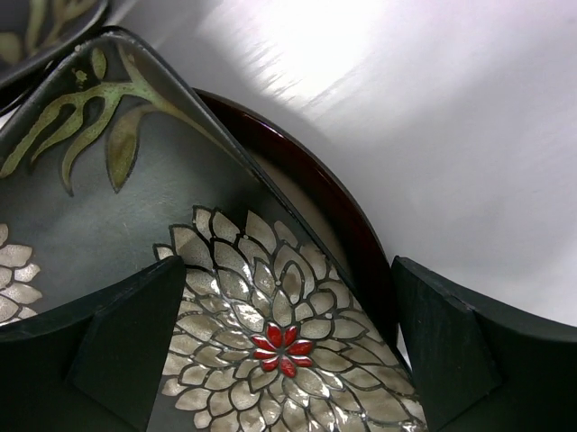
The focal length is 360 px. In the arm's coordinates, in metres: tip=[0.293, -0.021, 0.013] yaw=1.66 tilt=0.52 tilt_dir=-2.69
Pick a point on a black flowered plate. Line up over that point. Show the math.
Black flowered plate: at (123, 177)
Where the gripper would land: (285, 264)
Gap right in the picture ≈ -0.058 m
Gap up in the picture ≈ 0.038 m
Picture right, in the arm's axes = (cos(yaw), sin(yaw)) = (cos(1.66), sin(1.66)) = (-0.089, 0.996)
Picture up, in the arm's axes = (-sin(yaw), cos(yaw)) = (-0.996, -0.089)
Move = gap right · picture right + gap up · picture up = -0.058 · (-0.089, 0.996) + 0.038 · (-0.996, -0.089) = (-0.033, -0.061) m
Goal = tip + move = (0.293, -0.021) + (-0.033, -0.061) = (0.260, -0.082) m
Distance to move = √((-0.033)² + (-0.061)²) = 0.069 m
Already lined up (within 0.02 m)? 0.069 ≥ 0.02, so no
